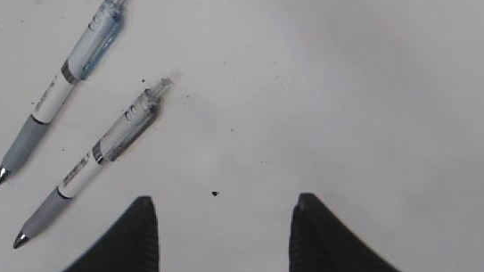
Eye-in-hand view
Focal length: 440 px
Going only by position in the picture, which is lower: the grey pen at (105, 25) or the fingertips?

In the picture, the fingertips appear lower than the grey pen at (105, 25).

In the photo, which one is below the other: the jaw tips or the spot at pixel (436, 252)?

In the photo, the spot at pixel (436, 252) is below the jaw tips.

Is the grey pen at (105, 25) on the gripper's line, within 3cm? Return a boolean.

false

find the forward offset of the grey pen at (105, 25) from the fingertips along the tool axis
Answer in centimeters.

Ignoring sideways offset, the grey pen at (105, 25) is ahead of the fingertips along the approach axis by 15.1cm.

